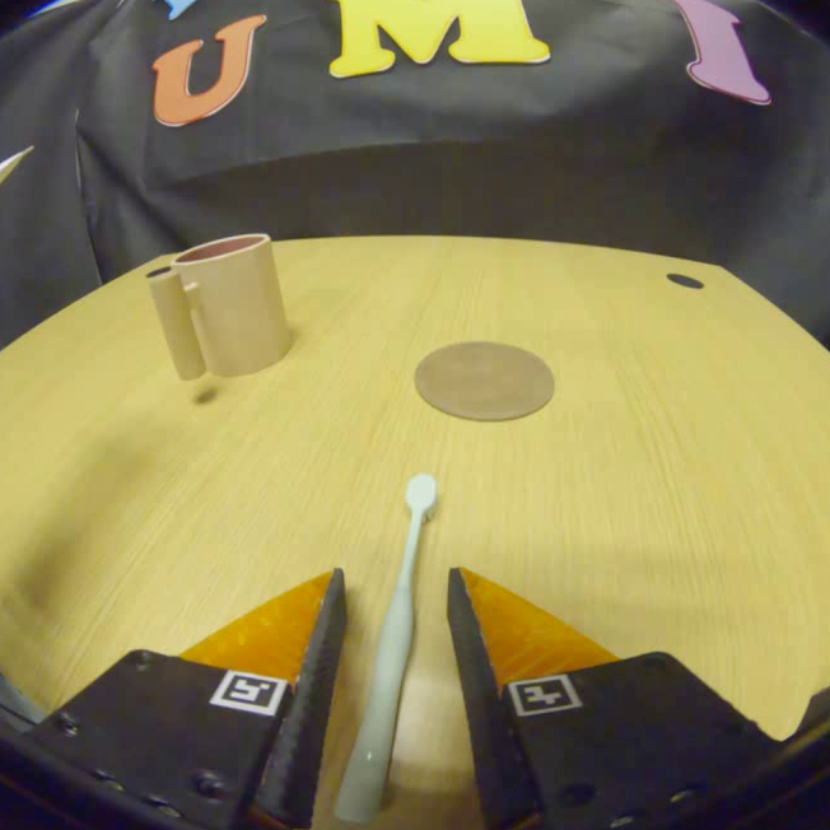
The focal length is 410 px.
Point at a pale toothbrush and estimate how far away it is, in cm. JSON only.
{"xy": [391, 646], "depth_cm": 12.2}
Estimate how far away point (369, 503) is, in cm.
19.0
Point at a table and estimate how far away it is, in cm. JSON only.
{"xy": [668, 506], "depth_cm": 16.9}
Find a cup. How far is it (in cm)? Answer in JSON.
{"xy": [228, 304], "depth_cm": 25.5}
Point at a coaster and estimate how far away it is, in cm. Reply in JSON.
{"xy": [484, 379], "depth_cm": 26.8}
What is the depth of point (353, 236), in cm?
68.3
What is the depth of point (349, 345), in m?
0.32
